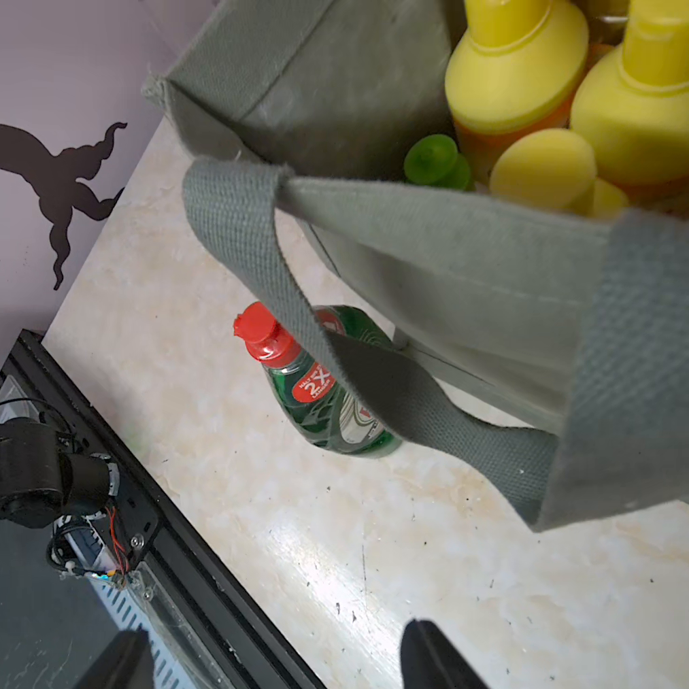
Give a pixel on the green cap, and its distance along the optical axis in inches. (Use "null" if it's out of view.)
x=434, y=160, 8.1 inches
